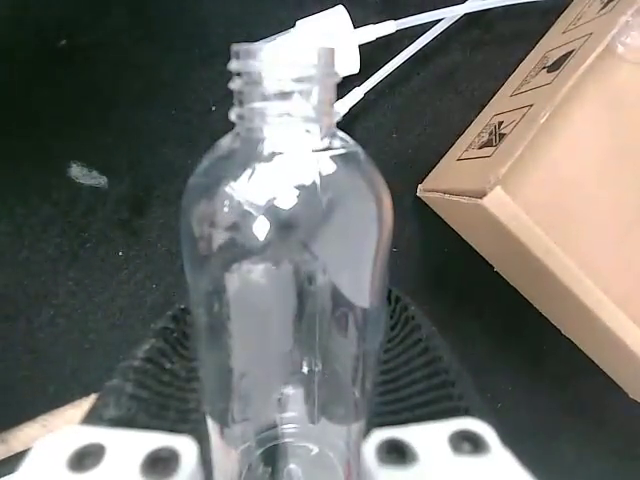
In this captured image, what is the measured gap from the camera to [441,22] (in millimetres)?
176

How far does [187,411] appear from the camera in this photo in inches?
3.51

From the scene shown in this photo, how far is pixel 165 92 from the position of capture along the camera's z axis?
0.166 meters

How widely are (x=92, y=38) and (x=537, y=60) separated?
0.162m

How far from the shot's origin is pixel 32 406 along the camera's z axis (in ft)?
0.561

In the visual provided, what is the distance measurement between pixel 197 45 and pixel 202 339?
113mm

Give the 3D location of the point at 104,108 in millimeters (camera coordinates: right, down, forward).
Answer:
(-75, -45, 163)

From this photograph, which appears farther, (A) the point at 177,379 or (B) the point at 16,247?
(B) the point at 16,247

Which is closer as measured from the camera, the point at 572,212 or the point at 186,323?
the point at 186,323

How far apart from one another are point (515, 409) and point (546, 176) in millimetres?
104

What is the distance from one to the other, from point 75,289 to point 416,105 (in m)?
0.147

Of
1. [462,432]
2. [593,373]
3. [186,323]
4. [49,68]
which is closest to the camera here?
[462,432]

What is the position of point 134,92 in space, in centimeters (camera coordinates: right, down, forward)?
(-6.5, -5.1, 16.4)

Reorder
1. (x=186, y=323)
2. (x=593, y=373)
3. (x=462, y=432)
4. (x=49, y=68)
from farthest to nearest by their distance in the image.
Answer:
(x=593, y=373), (x=49, y=68), (x=186, y=323), (x=462, y=432)

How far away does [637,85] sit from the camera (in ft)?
0.634

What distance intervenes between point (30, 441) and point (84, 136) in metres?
0.117

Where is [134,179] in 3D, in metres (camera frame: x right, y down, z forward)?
(-0.066, -0.021, 0.167)

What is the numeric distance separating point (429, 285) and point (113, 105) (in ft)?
0.465

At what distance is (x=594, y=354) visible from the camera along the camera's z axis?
0.194 meters

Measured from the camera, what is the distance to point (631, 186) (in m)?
0.198

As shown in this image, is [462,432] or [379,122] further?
[379,122]

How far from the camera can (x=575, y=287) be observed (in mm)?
145

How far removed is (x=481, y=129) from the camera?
0.173m
